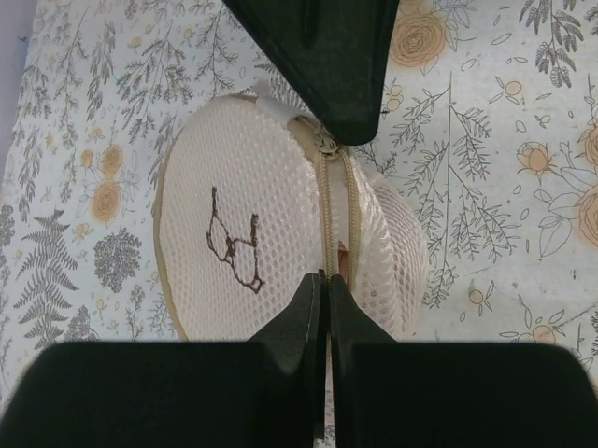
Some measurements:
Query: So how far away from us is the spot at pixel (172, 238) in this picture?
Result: 22.1 centimeters.
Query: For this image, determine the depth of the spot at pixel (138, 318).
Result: 36.2 centimeters.
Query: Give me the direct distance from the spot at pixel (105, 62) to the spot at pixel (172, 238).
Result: 30.4 centimeters.
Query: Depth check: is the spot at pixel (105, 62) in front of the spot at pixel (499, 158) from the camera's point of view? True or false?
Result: False.
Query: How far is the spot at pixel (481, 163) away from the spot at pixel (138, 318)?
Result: 30.5 centimeters.
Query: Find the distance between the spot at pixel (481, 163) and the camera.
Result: 24.3 centimeters.
